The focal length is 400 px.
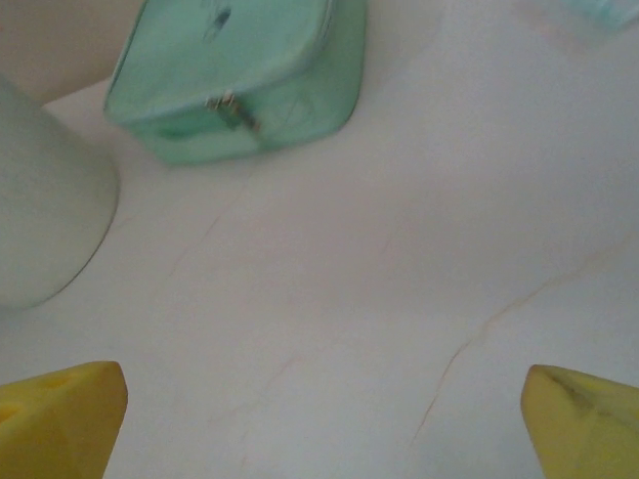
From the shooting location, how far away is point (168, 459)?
30.9 centimetres

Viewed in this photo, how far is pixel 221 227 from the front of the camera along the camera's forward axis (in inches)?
15.41

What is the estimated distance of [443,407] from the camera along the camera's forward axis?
247 millimetres

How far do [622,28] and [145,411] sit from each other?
48.6 centimetres

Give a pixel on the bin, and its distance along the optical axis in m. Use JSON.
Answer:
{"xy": [39, 209], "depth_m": 0.392}

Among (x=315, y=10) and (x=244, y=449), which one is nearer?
(x=244, y=449)

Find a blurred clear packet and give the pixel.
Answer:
(607, 4)

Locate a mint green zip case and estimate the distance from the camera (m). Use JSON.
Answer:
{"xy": [249, 55], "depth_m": 0.341}

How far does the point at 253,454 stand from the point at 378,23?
0.422 m

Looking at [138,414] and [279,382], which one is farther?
[138,414]

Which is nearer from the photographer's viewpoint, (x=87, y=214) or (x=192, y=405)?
(x=192, y=405)

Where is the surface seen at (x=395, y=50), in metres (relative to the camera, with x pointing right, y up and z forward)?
(0.075, 0.187, 0.396)

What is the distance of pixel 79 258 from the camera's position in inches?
17.42

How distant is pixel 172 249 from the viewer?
1.338 ft

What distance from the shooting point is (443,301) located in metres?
0.274

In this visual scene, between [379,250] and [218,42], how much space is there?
9.81 inches

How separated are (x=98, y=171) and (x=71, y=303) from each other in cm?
15.2

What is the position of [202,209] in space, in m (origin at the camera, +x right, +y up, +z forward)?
(-0.121, 0.031, 0.414)

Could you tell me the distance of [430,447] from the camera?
9.47 inches

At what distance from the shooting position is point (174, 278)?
1.275 ft
